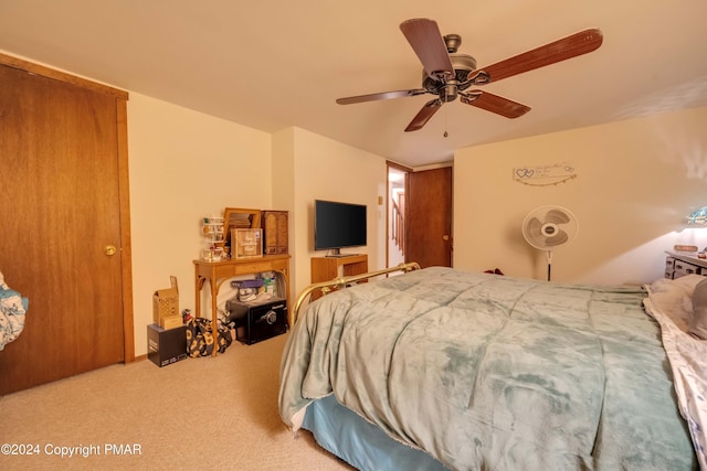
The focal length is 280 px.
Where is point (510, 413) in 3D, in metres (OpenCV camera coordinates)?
(0.48, 0.55, 0.86)

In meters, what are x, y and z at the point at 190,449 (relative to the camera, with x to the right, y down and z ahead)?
(-0.84, 1.10, 1.44)

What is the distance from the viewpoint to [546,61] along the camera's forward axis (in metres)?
1.37

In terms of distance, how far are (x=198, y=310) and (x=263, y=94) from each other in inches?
81.4

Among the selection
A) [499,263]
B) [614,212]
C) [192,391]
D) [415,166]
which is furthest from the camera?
[415,166]

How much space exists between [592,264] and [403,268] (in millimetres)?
2317

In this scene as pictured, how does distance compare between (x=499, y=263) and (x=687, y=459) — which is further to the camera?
(x=499, y=263)

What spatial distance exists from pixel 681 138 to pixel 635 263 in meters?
1.27

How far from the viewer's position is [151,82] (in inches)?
86.4

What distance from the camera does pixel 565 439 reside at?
0.78 metres

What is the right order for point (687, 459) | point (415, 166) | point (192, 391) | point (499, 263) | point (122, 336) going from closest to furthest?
point (687, 459) → point (192, 391) → point (122, 336) → point (499, 263) → point (415, 166)

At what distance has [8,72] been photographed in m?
1.84

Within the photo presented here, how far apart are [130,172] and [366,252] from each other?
287cm

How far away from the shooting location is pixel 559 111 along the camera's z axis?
2711 mm

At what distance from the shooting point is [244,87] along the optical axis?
7.49ft

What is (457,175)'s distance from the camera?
3992 mm

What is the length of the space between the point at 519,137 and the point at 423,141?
1159 millimetres

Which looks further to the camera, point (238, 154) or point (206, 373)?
point (238, 154)

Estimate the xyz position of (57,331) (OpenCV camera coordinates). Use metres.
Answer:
(-2.13, 0.69, 2.02)

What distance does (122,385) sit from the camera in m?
2.01

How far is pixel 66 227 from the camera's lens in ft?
6.73

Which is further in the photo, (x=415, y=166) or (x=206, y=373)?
(x=415, y=166)

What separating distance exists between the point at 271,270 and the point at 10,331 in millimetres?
1794
